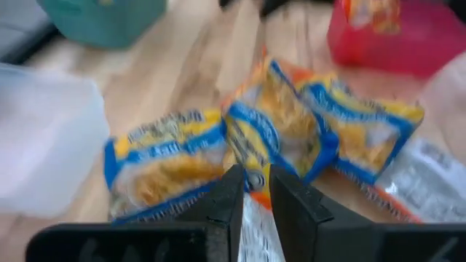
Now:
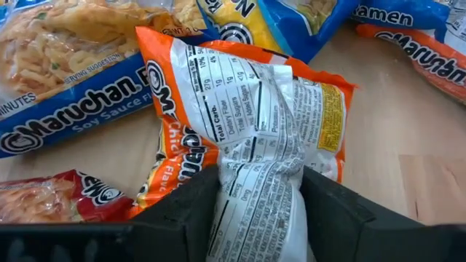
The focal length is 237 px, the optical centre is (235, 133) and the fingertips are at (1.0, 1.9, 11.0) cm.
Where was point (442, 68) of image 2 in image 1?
[384, 205]
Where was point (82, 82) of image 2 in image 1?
[172, 198]
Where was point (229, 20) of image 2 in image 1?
[254, 167]
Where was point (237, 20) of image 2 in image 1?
[258, 168]
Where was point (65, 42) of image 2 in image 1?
[169, 179]
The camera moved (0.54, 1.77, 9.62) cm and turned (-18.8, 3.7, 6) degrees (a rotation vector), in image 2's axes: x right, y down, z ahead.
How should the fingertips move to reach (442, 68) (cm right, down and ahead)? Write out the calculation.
Match in image 1: (384, 205)
Lens distortion: small
With the camera's turn undone = (384, 205) rotated by (18.8, -3.7, -6) degrees = (361, 110)
Disparity in x = 361 − 442 = -81 px
Pixels from centre = 361 − 235 = 126 px
Depth = (focal length × move right − pixels from centre × move ahead) ÷ disparity = (237 × 0.54 − 126 × 9.62) ÷ (-81) = (127.98 − 1212.12) ÷ (-81) = -1084.14 ÷ (-81) = 13.4 cm
Right of the camera ≈ 11.9 cm
Down from the camera ≈ -3.7 cm
Offset = (right, down, depth) − fingertips = (11.9, -3.7, 13.4) − (1.0, 1.9, 11.0) = (10.9, -5.6, 2.4) cm
Between the fingers? no
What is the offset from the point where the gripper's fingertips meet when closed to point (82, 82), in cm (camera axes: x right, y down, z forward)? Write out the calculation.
Match in image 1: (172, 198)
Lens distortion: small
With the camera's turn undone = (172, 198) rotated by (18.8, -3.7, -6) degrees = (161, 126)
Disparity in x = 161 − 82 = 79 px
Pixels from centre = 161 − 235 = -74 px
Depth = (focal length × move right − pixels from centre × move ahead) ÷ disparity = (237 × 0.54 − (-74) × 9.62) ÷ 79 = (127.98 − (-711.88)) ÷ 79 = 839.86 ÷ 79 = 10.6 cm
Right of the camera = (x − centre x) × depth ÷ focal length = (82 − 235) × 10.6 ÷ 237 = -6.8 cm
Down from the camera = (y − centre y) × depth ÷ focal length = (82 − 133) × 10.6 ÷ 237 = -2.3 cm
Offset = (right, down, depth) − fingertips = (-6.8, -2.3, 10.6) − (1.0, 1.9, 11.0) = (-7.8, -4.2, -0.4) cm
Between the fingers? no
